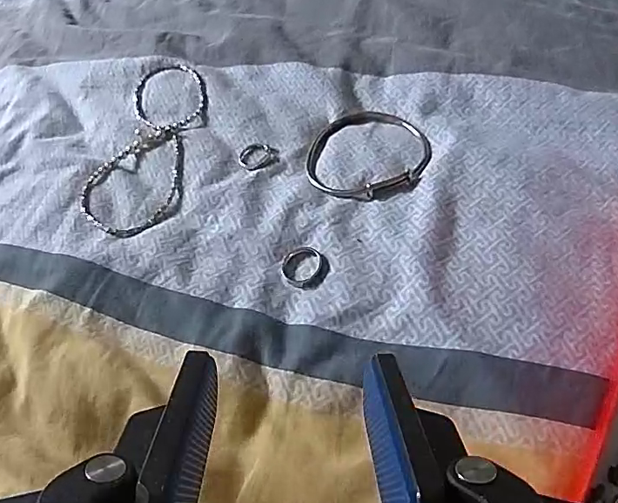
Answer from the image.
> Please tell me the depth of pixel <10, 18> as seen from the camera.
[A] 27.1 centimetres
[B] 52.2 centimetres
[B] 52.2 centimetres
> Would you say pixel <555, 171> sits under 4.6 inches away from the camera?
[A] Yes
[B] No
[B] No
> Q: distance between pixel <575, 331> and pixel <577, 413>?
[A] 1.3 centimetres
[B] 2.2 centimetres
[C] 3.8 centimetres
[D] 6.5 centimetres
[C] 3.8 centimetres
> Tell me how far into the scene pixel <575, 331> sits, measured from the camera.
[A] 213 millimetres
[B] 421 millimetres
[A] 213 millimetres
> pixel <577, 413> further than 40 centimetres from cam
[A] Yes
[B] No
[B] No
